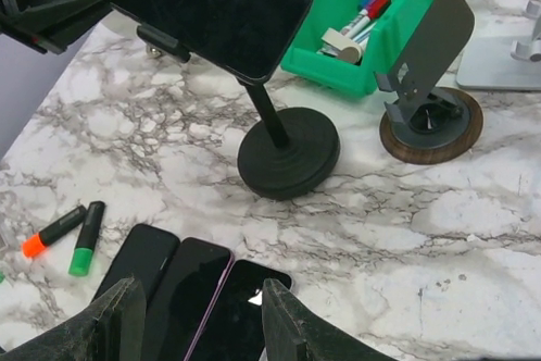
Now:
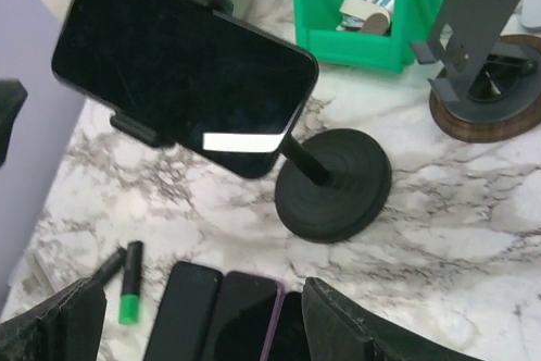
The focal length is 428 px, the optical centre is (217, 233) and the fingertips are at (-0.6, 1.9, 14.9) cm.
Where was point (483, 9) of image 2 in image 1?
[434, 55]
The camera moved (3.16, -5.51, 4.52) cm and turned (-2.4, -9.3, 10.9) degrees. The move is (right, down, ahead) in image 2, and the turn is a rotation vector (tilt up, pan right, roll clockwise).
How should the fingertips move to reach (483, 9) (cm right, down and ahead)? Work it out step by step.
In image 1: (434, 55)
Lens distortion: small
Corrected for the turn = (434, 55) rotated by (2.4, 9.3, -10.9) degrees = (490, -35)
Shift in y = -35 - 9 = -44 px
Pixels from centre = -35 - 233 = -268 px
Depth = (focal length * move down - pixels from centre * move ahead) / shift = (428 * (-5.51) - (-268) * 4.52) / (-44) = (-2358.28 - (-1211.36)) / (-44) = -1146.92 / (-44) = 26.1 cm
Right of the camera: about 16.5 cm
Down from the camera: about -13.9 cm
From the fingertips = (right, down, depth) - fingertips = (16.5, -13.9, 26.1) - (-0.6, 1.9, 14.9) = (17.1, -15.8, 11.2) cm
Would closing now pinch that exact spot? no
